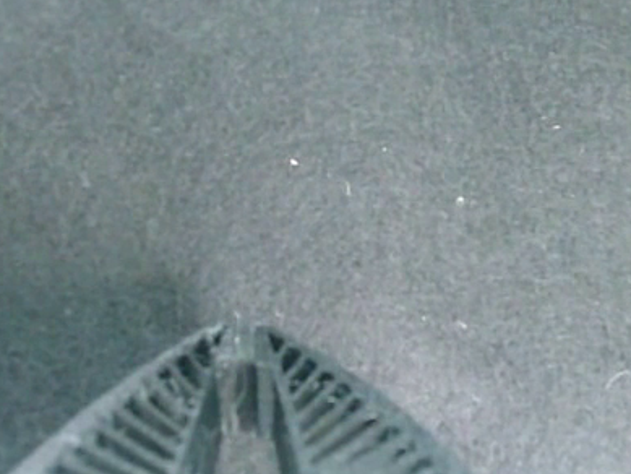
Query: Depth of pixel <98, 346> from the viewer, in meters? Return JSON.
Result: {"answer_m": 0.134}
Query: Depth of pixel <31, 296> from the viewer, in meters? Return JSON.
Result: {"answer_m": 0.133}
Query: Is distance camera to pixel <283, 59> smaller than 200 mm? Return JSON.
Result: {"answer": true}
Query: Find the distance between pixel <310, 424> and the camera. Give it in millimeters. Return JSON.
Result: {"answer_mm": 104}
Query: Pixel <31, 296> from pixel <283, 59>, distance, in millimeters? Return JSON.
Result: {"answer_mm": 65}
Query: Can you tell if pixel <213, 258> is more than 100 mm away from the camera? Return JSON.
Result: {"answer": true}
